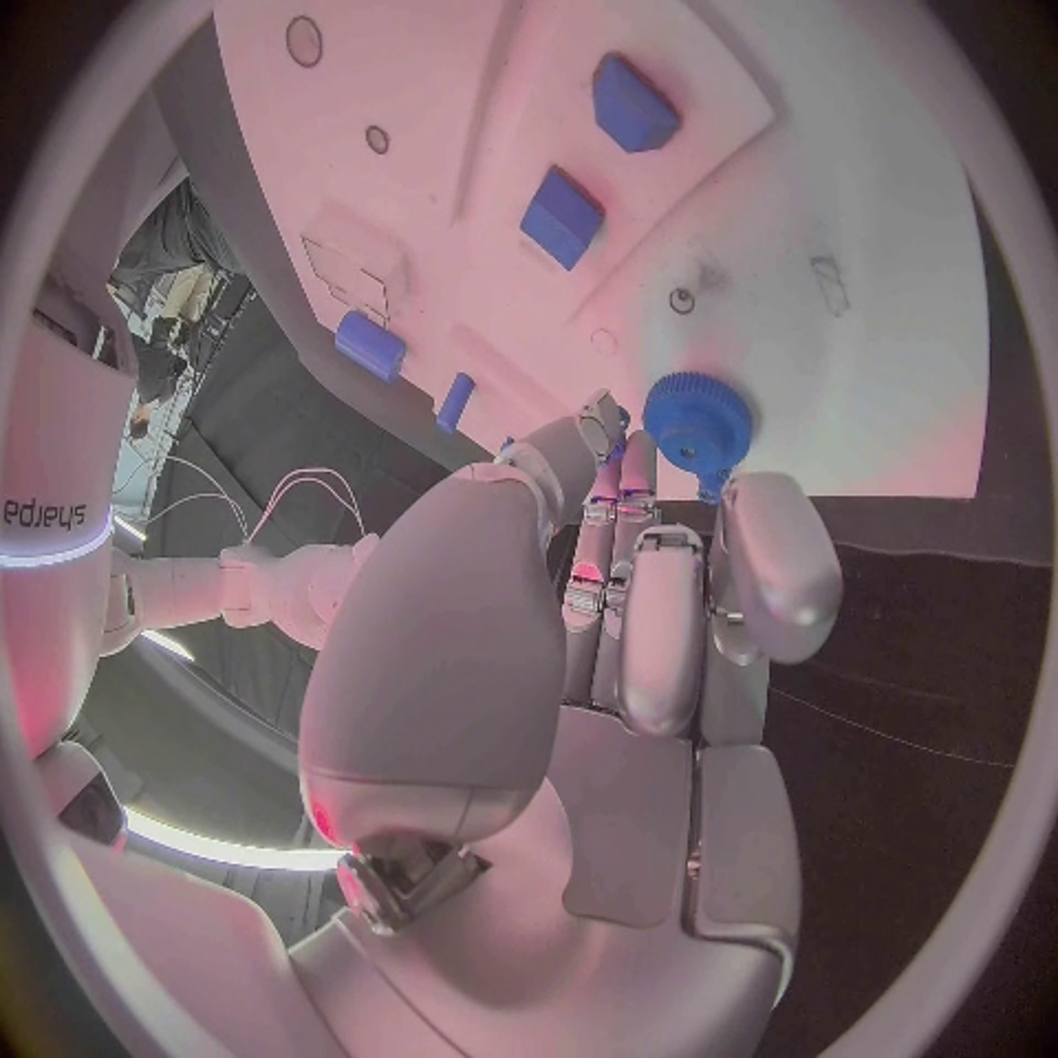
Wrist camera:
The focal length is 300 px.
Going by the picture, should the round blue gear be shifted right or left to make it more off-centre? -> right
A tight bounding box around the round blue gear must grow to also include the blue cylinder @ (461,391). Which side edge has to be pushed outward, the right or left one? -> left
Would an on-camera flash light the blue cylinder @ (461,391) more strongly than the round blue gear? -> no
